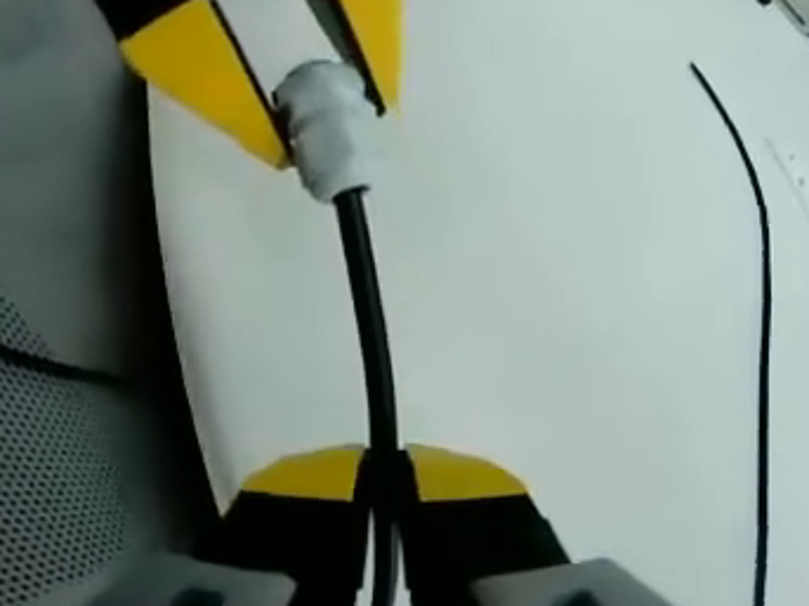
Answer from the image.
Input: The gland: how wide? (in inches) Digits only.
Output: 0.8
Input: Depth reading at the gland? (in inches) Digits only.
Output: 4.2
